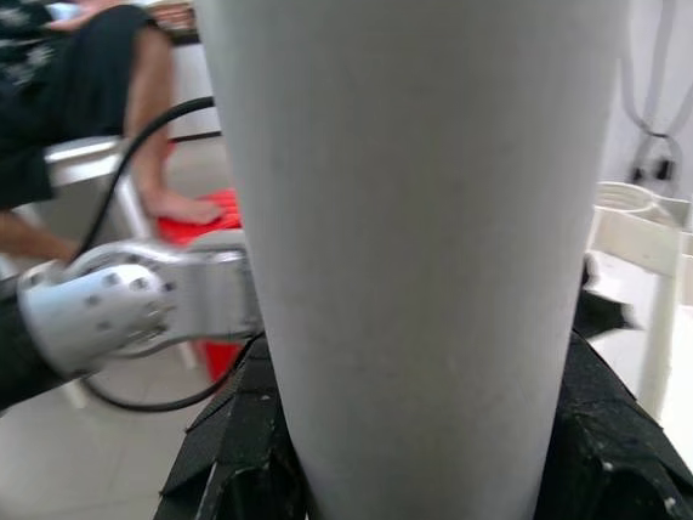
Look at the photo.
Q: Depth of point [571, 478] from the viewer?
Options: 3.9 centimetres | 9.1 centimetres | 6.0 centimetres
A: 6.0 centimetres
Q: By how much does the camera's distance to point [193, 288] exceed its distance to point [333, 499]?
Options: 143.3 centimetres | 70.9 centimetres | 17.4 centimetres | 35.1 centimetres
A: 17.4 centimetres
Q: Depth to point [392, 507], please.
Options: 26.6 centimetres | 6.0 centimetres | 12.6 centimetres
A: 6.0 centimetres
Q: Less than 4 centimetres from the camera: is that where point [436, 304] is?
Options: No | Yes
A: No
Q: What's the camera depth reading for point [1, 17]?
Options: 146.6 centimetres | 103.8 centimetres
A: 103.8 centimetres
Q: What's the distance from my viewpoint to point [22, 386]?
Options: 54.5 centimetres | 118.5 centimetres | 25.0 centimetres
A: 25.0 centimetres
